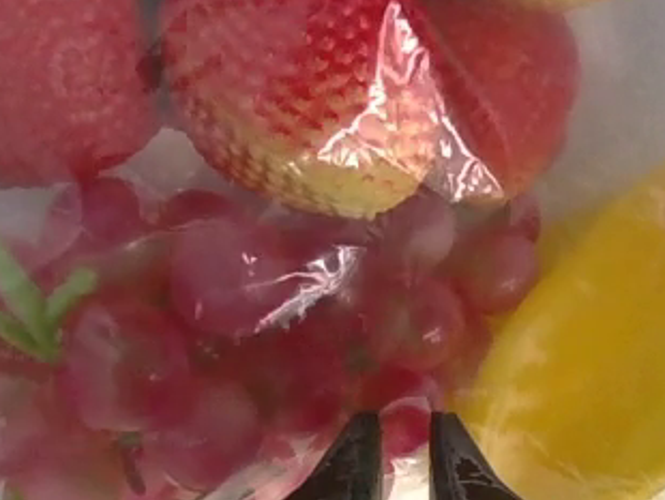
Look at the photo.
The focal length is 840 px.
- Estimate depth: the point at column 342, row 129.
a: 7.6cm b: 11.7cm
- b: 11.7cm
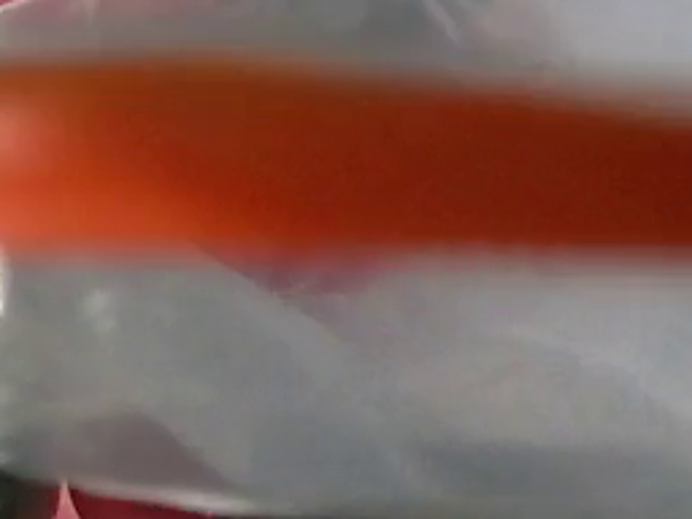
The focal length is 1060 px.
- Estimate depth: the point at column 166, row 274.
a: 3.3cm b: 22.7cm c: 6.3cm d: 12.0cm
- d: 12.0cm
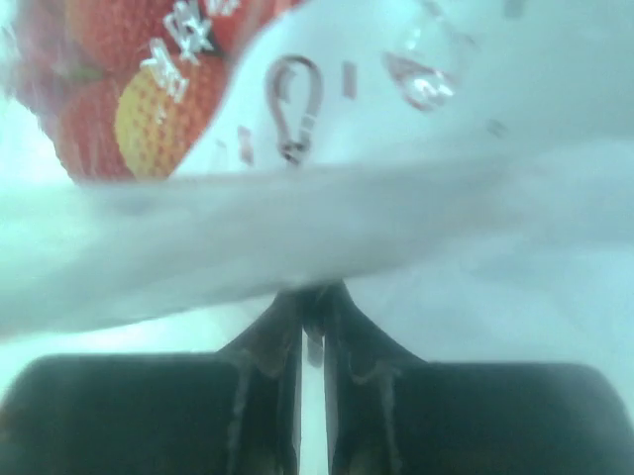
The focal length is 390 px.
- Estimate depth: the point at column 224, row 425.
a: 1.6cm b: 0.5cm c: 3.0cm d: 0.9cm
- c: 3.0cm
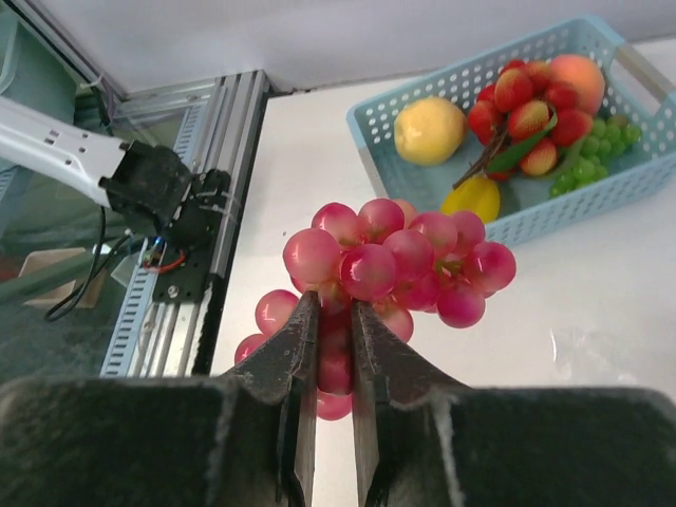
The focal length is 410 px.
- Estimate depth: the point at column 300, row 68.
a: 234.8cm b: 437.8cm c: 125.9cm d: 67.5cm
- d: 67.5cm
